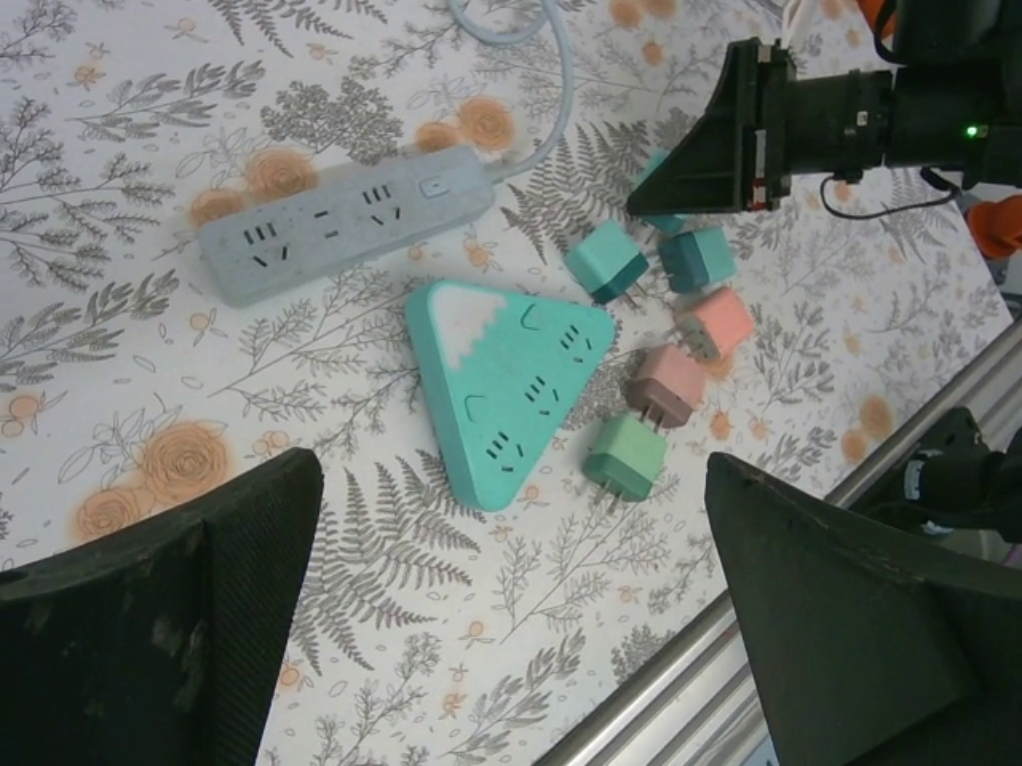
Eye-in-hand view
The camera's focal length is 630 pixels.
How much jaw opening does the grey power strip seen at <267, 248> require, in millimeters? 46 millimeters
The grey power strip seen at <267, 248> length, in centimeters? 17.3 centimeters
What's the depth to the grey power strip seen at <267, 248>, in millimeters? 335 millimeters
